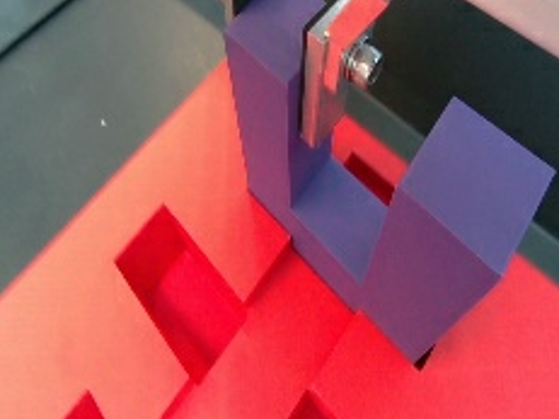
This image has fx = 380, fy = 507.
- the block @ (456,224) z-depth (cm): 10
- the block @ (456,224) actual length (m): 0.08
